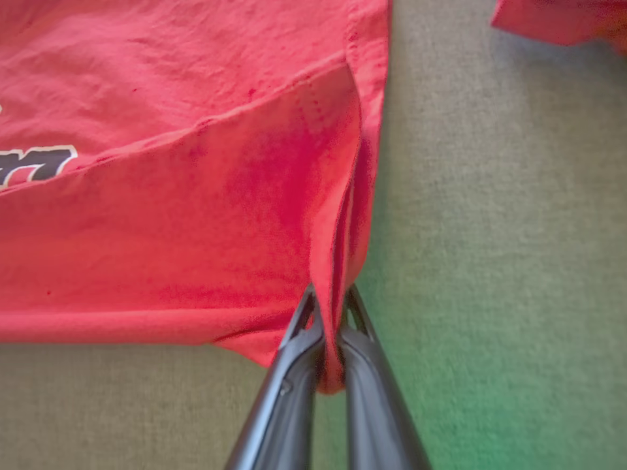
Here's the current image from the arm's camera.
distance camera to pixel (346, 42) - 13.7 cm
distance camera to pixel (478, 331) - 9.8 cm
distance camera to pixel (183, 91) - 15.2 cm
distance camera to pixel (239, 274) - 12.1 cm
distance camera to pixel (199, 65) - 15.6 cm
distance camera to pixel (548, 214) - 10.1 cm
pixel (561, 283) range from camera - 9.5 cm
distance pixel (478, 331) to pixel (548, 214) - 4.4 cm
